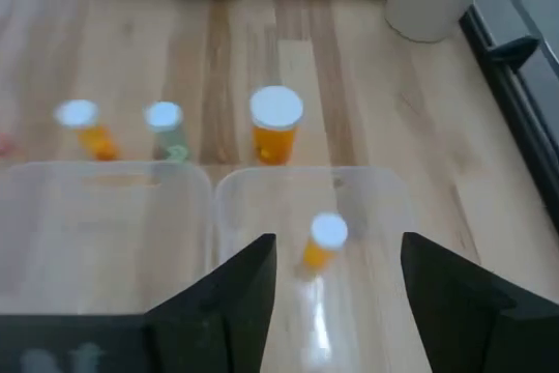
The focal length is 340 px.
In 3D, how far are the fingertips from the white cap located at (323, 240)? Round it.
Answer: Approximately 13 centimetres.
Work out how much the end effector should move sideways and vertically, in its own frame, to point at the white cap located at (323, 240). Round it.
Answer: 1 centimetre right, 6 centimetres down.
